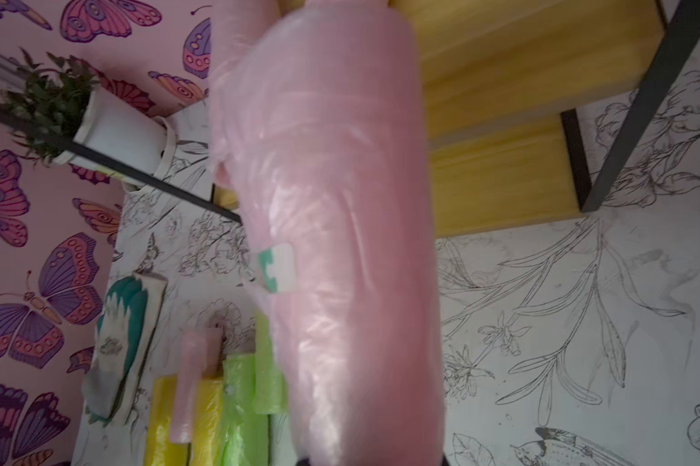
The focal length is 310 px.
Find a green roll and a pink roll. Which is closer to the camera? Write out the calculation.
Green roll: at (243, 453), depth ≈ 35.2 cm
Pink roll: at (201, 340), depth ≈ 42.3 cm
Depths: 35.2 < 42.3
Closer: green roll
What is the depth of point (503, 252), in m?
0.311
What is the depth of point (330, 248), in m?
0.061
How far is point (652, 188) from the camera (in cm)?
26.7
